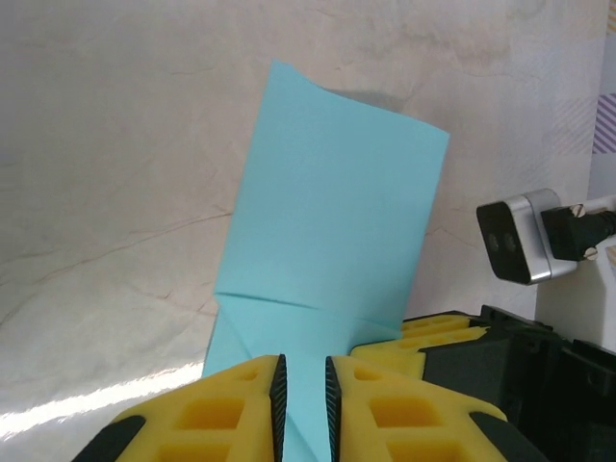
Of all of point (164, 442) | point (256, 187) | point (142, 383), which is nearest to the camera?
point (164, 442)

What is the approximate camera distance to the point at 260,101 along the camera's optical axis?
0.156 m

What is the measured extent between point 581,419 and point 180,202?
17.0 centimetres

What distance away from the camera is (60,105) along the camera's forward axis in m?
0.110

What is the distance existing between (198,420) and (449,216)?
239 mm

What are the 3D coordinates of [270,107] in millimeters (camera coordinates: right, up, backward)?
(-13, 53, -160)

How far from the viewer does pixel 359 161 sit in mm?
187

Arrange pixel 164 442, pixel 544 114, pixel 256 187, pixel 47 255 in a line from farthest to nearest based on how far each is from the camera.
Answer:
pixel 544 114
pixel 256 187
pixel 47 255
pixel 164 442

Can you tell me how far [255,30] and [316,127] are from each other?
0.159 feet

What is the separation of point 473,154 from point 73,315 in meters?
0.275

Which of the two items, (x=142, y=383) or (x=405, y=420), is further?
(x=142, y=383)

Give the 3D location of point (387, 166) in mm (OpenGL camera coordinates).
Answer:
(42, 32, -188)

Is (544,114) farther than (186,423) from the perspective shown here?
Yes

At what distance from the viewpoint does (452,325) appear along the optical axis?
0.190 metres

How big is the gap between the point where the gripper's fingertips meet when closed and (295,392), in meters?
0.098

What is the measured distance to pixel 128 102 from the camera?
123 millimetres

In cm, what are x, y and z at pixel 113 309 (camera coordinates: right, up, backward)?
(-6.3, -2.6, -12.6)

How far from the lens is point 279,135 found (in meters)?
0.164

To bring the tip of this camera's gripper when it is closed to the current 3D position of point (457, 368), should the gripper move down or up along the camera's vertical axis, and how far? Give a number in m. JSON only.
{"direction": "down", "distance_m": 0.021}

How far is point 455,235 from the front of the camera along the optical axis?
27.9cm

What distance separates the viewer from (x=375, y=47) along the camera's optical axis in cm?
20.1

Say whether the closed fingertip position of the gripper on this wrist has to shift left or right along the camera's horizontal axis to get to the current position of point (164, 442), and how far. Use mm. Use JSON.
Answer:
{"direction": "left", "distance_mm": 22}

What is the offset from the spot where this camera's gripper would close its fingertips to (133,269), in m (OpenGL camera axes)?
(-0.059, 0.022, -0.036)

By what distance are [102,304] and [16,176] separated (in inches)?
1.80

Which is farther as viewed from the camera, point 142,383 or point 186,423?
point 142,383

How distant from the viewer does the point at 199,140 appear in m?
0.140
